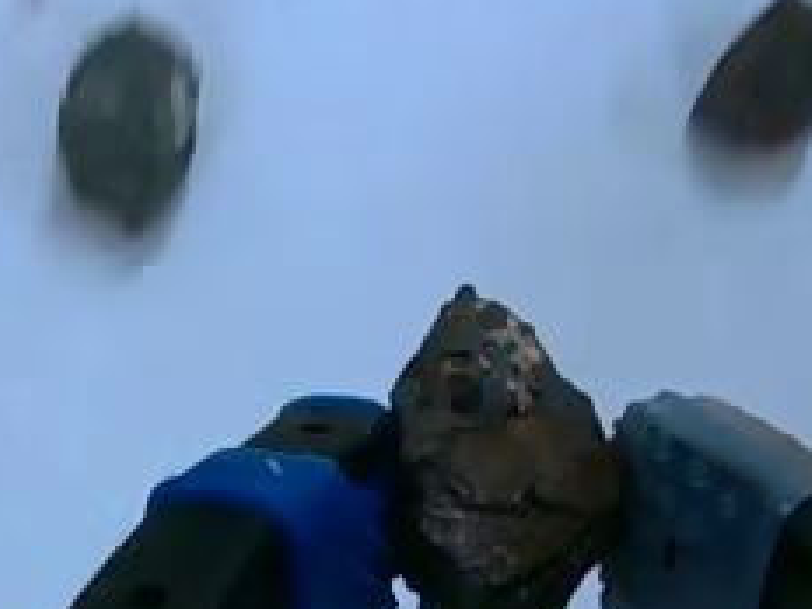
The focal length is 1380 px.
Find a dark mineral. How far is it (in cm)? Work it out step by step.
Location: (498, 474)
Opposite edges: (398, 476), (626, 470)
Size in the image = √((626 − 398)² + (476 − 470)²) = 228 px
Real size ≈ 2.3 cm
Depth = focal length × real size / size in the image = 1380 × 2.3 / 228 = 13.9 cm
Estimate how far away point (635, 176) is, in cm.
22.2
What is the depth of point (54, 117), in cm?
20.7
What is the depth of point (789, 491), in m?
0.115
